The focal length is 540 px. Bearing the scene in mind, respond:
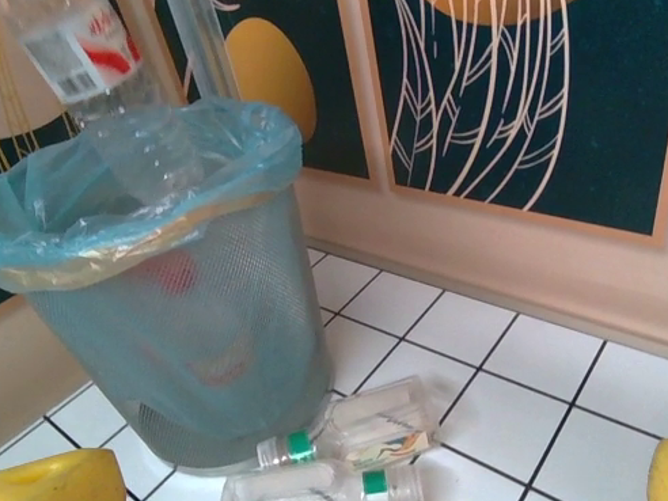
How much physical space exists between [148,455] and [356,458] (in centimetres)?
23.5

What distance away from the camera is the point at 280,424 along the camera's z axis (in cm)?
49.2

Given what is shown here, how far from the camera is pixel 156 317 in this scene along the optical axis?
382 millimetres

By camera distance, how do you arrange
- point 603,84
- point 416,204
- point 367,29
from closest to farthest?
point 603,84
point 367,29
point 416,204

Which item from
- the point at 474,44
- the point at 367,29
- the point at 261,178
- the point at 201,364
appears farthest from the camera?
the point at 367,29

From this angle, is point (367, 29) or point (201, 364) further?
point (367, 29)

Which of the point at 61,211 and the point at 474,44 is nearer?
the point at 61,211

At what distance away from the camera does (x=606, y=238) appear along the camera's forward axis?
21.03 inches

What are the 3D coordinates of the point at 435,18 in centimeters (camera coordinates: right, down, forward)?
(10.1, -23.0, 53.5)

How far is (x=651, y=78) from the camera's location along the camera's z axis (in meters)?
0.433

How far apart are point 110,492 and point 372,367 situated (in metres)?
0.515

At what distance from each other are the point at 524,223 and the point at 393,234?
20.3cm

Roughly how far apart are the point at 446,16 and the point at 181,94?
1.321 ft

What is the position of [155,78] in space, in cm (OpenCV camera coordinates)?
(-23.7, -22.9, 74.0)

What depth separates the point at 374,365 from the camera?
1.946 feet

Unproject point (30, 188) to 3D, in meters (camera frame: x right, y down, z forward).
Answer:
(-0.260, -0.053, 0.479)

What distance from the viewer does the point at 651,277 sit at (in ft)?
1.718

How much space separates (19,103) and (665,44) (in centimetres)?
65.2

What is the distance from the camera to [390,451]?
46.1 centimetres

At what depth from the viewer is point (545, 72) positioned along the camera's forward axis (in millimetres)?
489

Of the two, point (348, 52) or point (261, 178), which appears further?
point (348, 52)

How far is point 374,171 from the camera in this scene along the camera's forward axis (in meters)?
0.706

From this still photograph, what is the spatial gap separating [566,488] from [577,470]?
2.1 cm
